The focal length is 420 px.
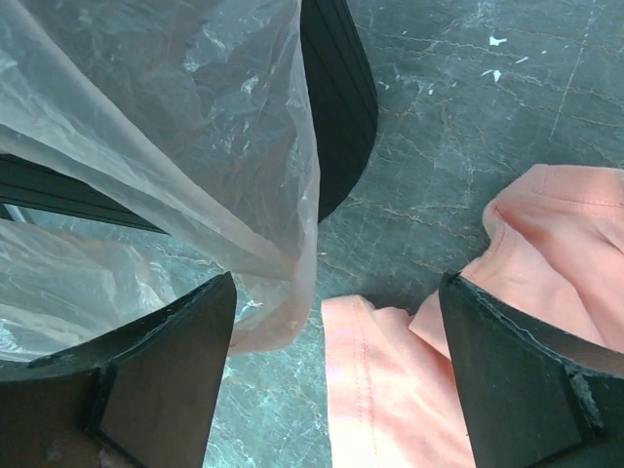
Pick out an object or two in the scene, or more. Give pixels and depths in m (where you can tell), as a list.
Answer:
- trash bag (125, 117)
- trash bin (339, 97): 0.221 m

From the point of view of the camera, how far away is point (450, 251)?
25.0 cm

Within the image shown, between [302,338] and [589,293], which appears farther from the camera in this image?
[302,338]

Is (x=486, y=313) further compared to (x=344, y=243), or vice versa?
(x=344, y=243)

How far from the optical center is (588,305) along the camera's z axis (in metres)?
0.20

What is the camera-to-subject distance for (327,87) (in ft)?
0.68

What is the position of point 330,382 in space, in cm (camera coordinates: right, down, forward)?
(1.2, 9.2, 25.9)

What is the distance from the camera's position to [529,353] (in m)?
0.08

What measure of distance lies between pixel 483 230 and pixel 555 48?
12.3 centimetres

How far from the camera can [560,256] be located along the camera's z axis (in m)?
0.21

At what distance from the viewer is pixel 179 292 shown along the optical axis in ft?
1.08

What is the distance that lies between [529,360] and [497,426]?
0.03m

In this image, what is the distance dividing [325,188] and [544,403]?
8.00 inches

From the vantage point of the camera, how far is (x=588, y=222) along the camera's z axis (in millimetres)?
214

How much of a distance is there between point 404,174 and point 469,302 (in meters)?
0.17

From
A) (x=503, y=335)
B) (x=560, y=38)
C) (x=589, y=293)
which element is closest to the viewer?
(x=503, y=335)

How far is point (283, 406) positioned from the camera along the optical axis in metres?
0.27

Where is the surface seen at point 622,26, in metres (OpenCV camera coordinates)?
(0.184, -0.123, 0.236)
